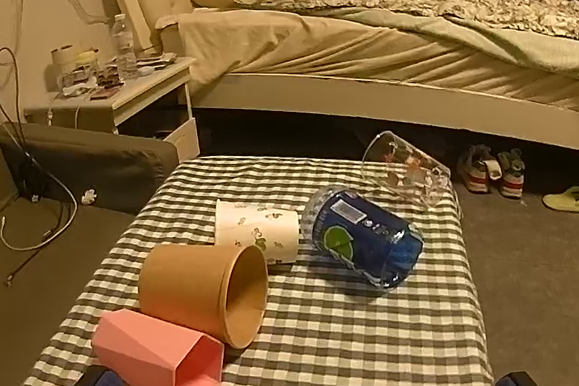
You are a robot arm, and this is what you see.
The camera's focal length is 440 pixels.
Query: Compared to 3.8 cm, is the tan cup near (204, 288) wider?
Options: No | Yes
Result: Yes
